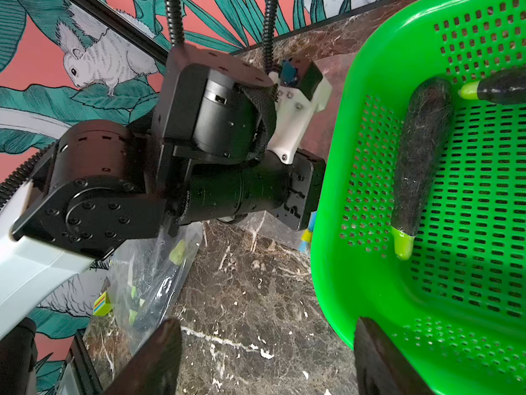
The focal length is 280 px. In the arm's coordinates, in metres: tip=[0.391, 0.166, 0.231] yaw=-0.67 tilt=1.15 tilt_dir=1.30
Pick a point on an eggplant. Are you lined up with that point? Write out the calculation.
Eggplant: pixel (430, 110)
Spot straight below the gripper: (407, 341)
Offset right in the picture ≈ 0.058 m
Offset up in the picture ≈ 0.175 m
Picture right, in the arm's axes = (cos(yaw), sin(yaw)) = (cos(-0.67), sin(-0.67)) = (0.784, -0.621)
Picture up, in the arm's axes = (-sin(yaw), cos(yaw)) = (0.621, 0.784)
Move = offset right × picture right + offset up × picture up = 0.058 × (0.784, -0.621) + 0.175 × (0.621, 0.784) = (0.154, 0.101) m
New position = tip + move = (0.391, 0.166) + (0.154, 0.101) = (0.545, 0.267) m
Distance to move = √(0.154² + 0.101²) = 0.184 m
Lined up (within 0.02 m)? 0.184 ≥ 0.02, so no
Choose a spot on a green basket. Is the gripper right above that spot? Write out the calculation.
Green basket: pixel (505, 282)
Spot straight below the gripper: (407, 341)
Offset right in the picture ≈ 0.064 m
Offset up in the picture ≈ 0.038 m
Picture right, in the arm's axes = (cos(yaw), sin(yaw)) = (cos(-0.67), sin(-0.67)) = (0.784, -0.621)
Picture up, in the arm's axes = (-sin(yaw), cos(yaw)) = (0.621, 0.784)
Move = offset right × picture right + offset up × picture up = 0.064 × (0.784, -0.621) + 0.038 × (0.621, 0.784) = (0.074, -0.010) m
New position = tip + move = (0.391, 0.166) + (0.074, -0.010) = (0.465, 0.156) m
Distance to move = √(0.074² + (-0.010)²) = 0.075 m
Lined up (within 0.02 m)? 0.075 ≥ 0.02, so no
